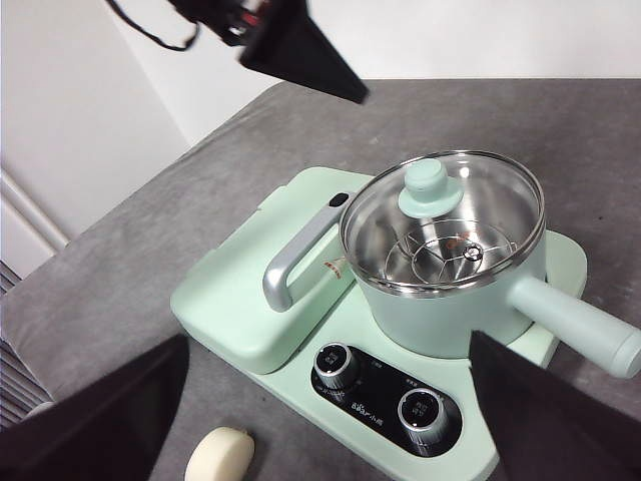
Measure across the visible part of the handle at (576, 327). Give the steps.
Actual span: about 2.8 cm
Endpoints: (566, 342), (592, 305)
Span in pixels = sqrt((592 - 566)^2 + (342 - 305)^2) = 45 px
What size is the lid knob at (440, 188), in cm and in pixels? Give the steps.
Actual span: about 4.3 cm
Endpoints: (404, 188), (462, 188)
Span in pixels = 462 - 404 = 58 px
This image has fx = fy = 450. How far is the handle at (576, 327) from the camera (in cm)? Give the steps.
Distance from the camera = focal length * actual span / span in pixels = 450 * 2.8 / 45 = 28.0 cm
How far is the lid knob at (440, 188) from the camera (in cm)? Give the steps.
Distance from the camera = focal length * actual span / span in pixels = 450 * 4.3 / 58 = 33.4 cm
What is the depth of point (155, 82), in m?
1.52
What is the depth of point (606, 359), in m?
0.26
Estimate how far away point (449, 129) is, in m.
0.71
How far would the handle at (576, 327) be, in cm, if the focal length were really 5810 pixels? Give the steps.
Distance from the camera = focal length * actual span / span in pixels = 5810 * 2.8 / 45 = 361.5 cm
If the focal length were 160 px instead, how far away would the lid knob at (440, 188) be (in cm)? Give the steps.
Distance from the camera = focal length * actual span / span in pixels = 160 * 4.3 / 58 = 11.9 cm
